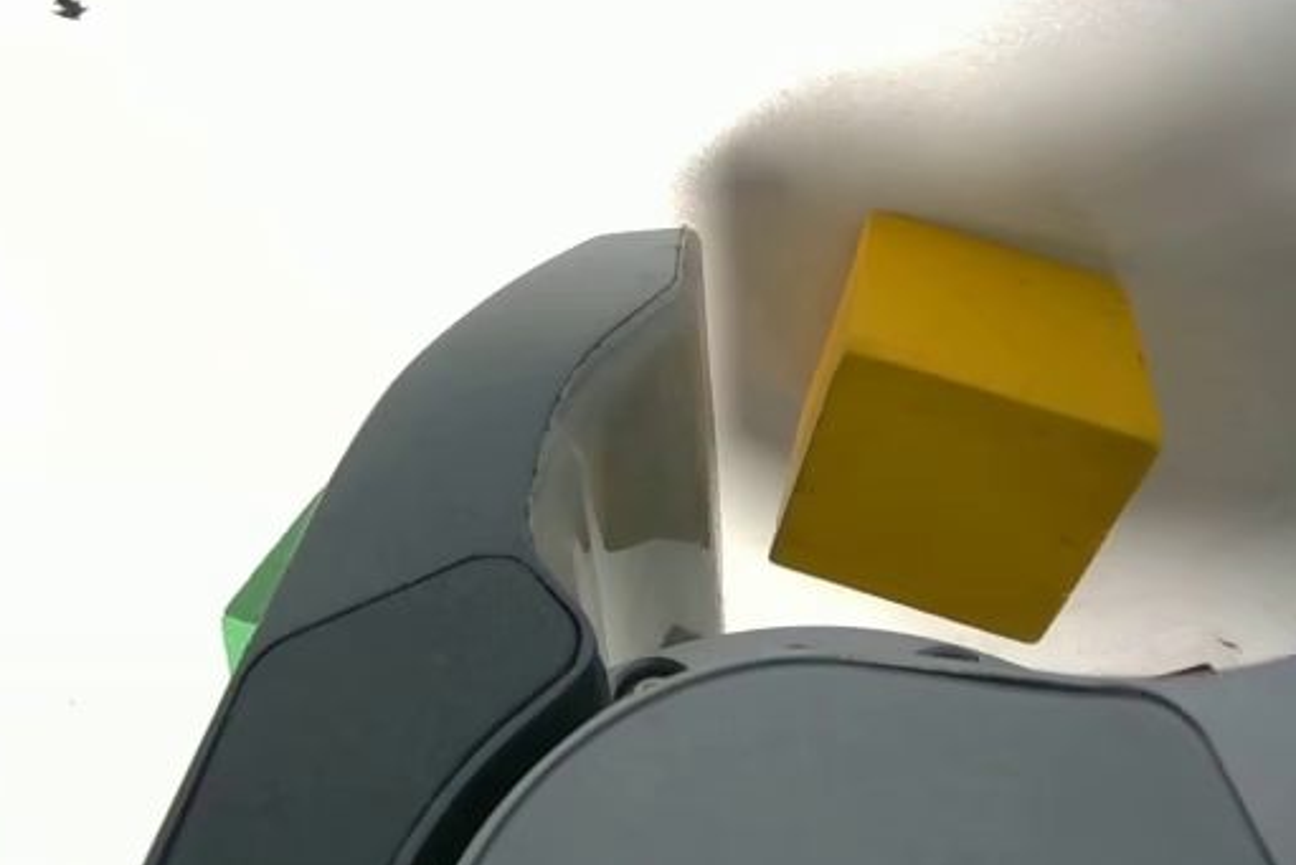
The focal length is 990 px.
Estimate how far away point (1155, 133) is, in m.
0.138
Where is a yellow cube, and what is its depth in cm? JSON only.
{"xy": [980, 432], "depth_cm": 12.3}
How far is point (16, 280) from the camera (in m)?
0.209
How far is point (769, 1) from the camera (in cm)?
14.1
